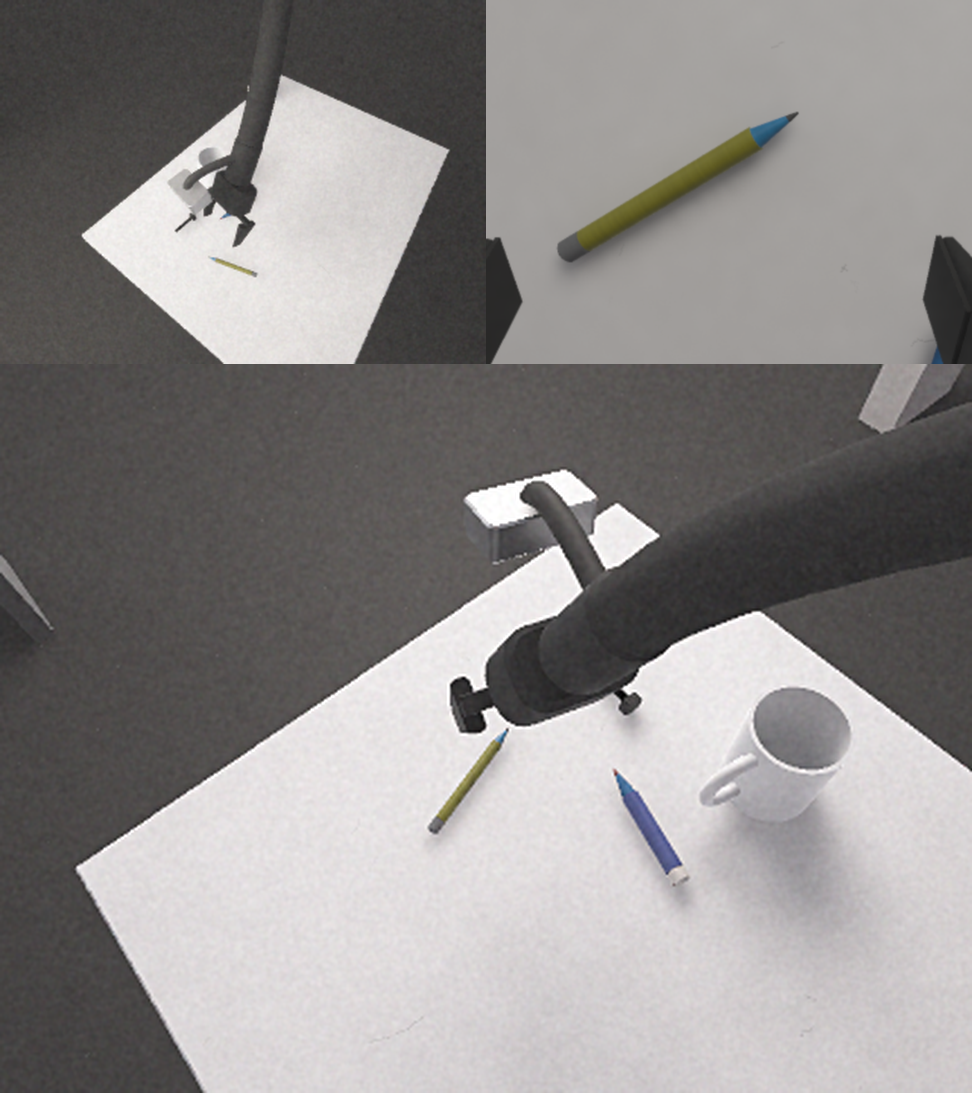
Input: distance from camera to point (718, 90) in centimetres? Roughly is fine. Reply in plain English.
Output: I'd say 20 cm.
Input: What's the spatial distance between point (708, 206) and point (730, 65) in centimetres? Roughly is fine. Reply in plain English.
Output: Straight line: 5 cm.
Input: Point (771, 103) is less than 10 cm from camera, true? Yes or no?
Output: no
Input: depth from camera for the pen at (671, 189)
I need it in centimetres. Roughly is fine. Reply in plain English.
Output: I'd say 20 cm.
